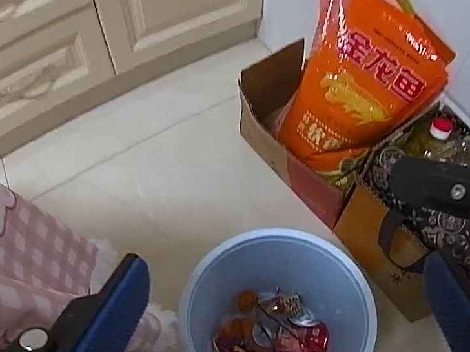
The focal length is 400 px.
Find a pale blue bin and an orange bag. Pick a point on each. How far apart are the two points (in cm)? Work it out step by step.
Pale blue bin: pixel (265, 259), depth ≈ 57.5 cm
Orange bag: pixel (376, 67), depth ≈ 64.8 cm
Gap in the image plane ≈ 35.4 cm
Depth gap = 64.8 − 57.5 = 7.3 cm
Straight-line distance = √(gap in the image plane² + depth gap²) = √(35.4² + 7.3²) = 36.1 cm
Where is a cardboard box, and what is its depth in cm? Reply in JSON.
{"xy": [268, 84], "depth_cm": 83.3}
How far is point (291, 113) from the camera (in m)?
0.766
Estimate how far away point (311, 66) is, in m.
0.700
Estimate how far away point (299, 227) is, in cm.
81.1
